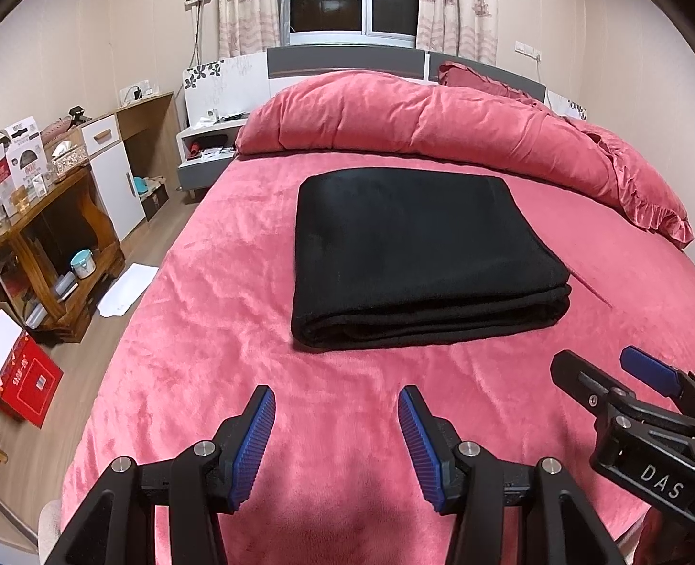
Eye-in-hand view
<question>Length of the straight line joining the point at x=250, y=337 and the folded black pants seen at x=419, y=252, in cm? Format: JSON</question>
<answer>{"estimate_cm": 18}</answer>
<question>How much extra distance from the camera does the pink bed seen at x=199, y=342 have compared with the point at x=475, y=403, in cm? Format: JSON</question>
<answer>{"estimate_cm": 4}</answer>
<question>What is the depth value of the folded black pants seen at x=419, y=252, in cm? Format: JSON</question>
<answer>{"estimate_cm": 27}</answer>
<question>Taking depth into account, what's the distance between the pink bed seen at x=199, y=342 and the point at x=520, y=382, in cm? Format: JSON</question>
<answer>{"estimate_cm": 32}</answer>
